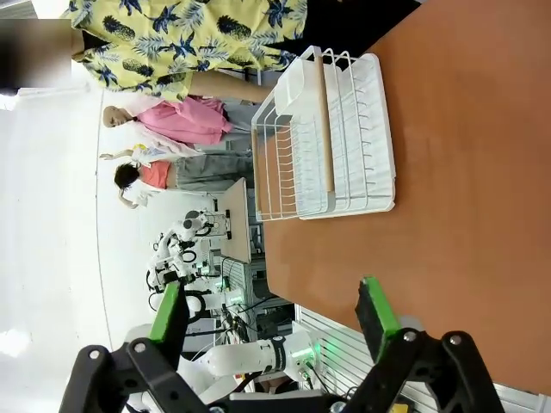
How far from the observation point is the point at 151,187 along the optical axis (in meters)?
2.92

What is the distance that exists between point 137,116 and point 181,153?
45.6 centimetres

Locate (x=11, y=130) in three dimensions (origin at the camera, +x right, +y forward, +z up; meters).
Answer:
(-4.620, 3.917, 1.440)

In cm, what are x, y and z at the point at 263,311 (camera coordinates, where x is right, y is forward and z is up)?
(-8.8, 216.6, -70.8)

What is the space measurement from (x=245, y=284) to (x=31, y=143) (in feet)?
15.75

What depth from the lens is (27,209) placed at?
3989 millimetres

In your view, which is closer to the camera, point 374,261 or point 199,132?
point 374,261

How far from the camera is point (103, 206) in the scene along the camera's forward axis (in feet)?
15.15

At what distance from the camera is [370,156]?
57.6 centimetres

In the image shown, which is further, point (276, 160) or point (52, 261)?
point (52, 261)

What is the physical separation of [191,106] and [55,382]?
15.753 ft

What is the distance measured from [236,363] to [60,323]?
463.8cm

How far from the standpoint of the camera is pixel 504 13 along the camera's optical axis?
26.9 centimetres

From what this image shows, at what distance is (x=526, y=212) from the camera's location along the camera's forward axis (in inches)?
11.44

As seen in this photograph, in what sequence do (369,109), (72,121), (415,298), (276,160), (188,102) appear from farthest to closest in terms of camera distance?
(72,121) > (188,102) > (276,160) > (369,109) > (415,298)

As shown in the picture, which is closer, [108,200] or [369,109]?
[369,109]

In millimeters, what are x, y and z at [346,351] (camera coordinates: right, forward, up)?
(197, 807, -389)

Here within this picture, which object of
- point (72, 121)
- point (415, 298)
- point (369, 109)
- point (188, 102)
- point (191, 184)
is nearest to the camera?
point (415, 298)

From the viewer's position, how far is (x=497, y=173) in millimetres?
333

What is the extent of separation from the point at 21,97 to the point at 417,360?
6.51m

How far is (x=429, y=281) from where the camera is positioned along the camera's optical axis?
45.7 cm

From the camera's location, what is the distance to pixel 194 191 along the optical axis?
3.04 meters

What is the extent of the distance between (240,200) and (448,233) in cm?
191.2
